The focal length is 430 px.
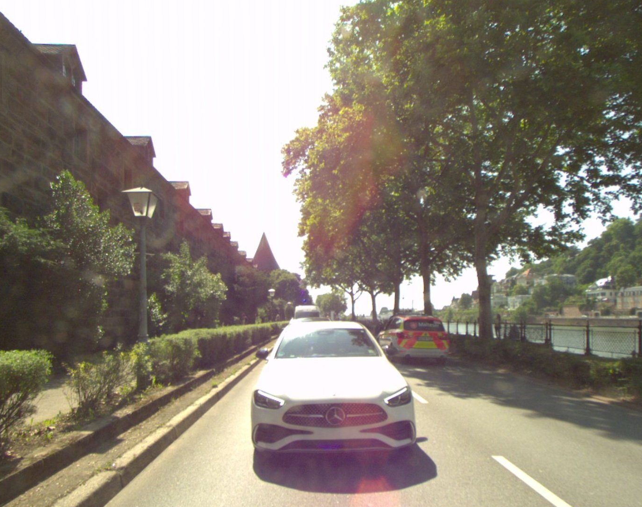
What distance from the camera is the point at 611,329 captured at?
1439cm

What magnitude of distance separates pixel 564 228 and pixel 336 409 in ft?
88.7

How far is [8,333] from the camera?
27.6 ft

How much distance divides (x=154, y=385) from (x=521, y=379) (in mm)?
9260

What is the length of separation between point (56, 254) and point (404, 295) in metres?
38.5

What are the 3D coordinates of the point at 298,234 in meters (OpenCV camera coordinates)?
(-2.28, -1.68, 42.50)

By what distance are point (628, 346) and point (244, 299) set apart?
106 feet

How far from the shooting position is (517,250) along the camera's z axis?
1285 inches

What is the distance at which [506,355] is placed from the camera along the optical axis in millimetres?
12936

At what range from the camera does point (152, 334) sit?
16.9 m

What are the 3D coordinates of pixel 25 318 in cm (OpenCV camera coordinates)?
(-632, 140, 883)

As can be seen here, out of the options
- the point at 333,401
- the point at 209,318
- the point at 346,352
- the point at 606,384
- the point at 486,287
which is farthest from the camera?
the point at 209,318

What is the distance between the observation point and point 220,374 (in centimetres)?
998

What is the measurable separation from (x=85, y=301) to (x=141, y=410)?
264 inches

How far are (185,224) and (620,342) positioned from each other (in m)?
23.5

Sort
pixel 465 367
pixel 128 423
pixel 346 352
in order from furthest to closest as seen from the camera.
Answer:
pixel 465 367 > pixel 346 352 > pixel 128 423

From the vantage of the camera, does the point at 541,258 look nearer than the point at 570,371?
No

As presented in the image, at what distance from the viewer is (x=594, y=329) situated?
15.3 meters

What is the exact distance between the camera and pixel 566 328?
16.9 metres

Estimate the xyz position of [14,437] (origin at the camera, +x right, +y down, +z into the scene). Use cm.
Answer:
(-257, 153, 330)

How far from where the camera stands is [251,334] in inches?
678

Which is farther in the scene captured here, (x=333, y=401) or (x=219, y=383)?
(x=219, y=383)

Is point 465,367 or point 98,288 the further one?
point 465,367
